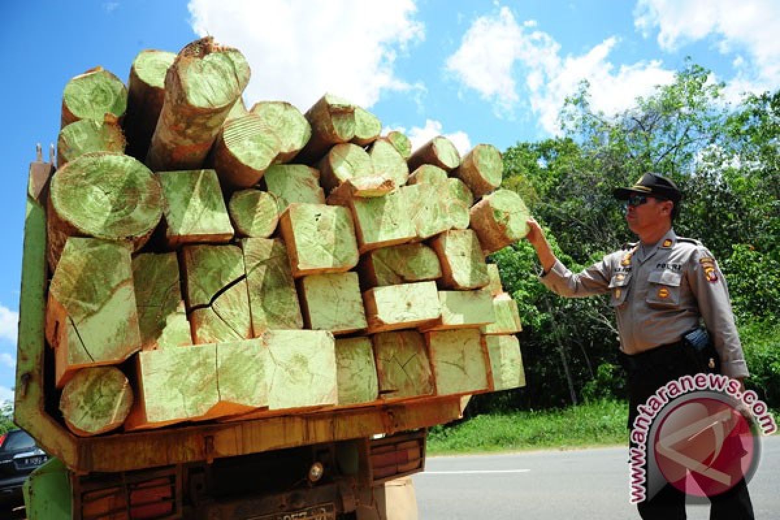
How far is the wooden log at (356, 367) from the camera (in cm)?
286.1
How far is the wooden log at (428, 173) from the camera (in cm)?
335.9
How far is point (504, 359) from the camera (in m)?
3.346
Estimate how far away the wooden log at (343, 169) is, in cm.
320.9
